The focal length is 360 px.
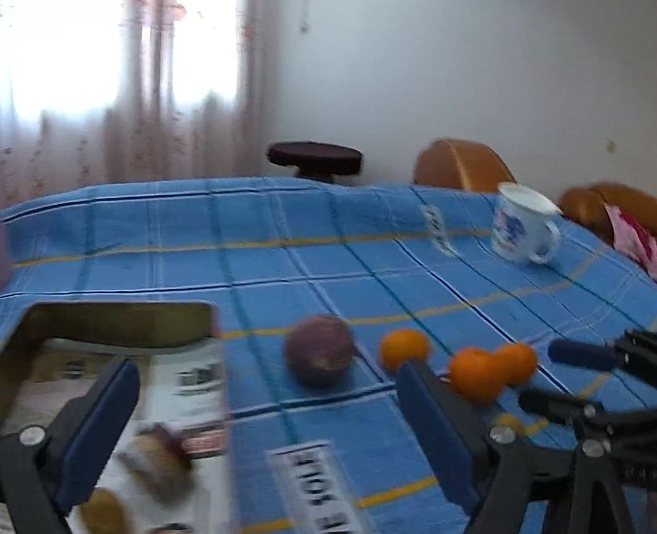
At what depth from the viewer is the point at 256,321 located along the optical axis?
0.30 m

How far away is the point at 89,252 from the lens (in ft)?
1.14

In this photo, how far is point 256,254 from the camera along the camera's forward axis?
40.2 centimetres

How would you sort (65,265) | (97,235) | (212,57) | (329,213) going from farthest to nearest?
(212,57) → (329,213) → (97,235) → (65,265)

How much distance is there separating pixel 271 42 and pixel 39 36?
1916 millimetres

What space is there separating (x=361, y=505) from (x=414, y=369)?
0.360ft

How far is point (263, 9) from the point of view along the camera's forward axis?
2012 millimetres

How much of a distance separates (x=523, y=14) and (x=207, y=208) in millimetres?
2851

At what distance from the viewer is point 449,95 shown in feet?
7.46

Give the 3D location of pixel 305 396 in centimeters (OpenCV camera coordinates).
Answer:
(-1.4, 8.7, 23.0)

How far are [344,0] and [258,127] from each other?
1163mm

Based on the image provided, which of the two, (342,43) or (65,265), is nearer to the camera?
(65,265)

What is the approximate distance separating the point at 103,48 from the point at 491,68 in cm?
243.1

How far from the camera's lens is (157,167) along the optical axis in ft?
4.55

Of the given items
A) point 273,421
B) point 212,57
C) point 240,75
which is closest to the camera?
point 273,421

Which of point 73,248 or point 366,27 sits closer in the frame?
point 73,248

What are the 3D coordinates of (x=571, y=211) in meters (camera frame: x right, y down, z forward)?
(1.853, -0.396, 2.220)

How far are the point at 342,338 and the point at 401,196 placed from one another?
0.34 metres

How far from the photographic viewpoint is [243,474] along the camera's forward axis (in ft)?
0.56

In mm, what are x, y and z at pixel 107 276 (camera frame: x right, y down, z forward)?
(-227, 10, 319)

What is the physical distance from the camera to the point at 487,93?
7.276 feet

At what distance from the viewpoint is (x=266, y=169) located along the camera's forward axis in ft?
8.47

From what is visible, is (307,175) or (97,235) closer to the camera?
(97,235)
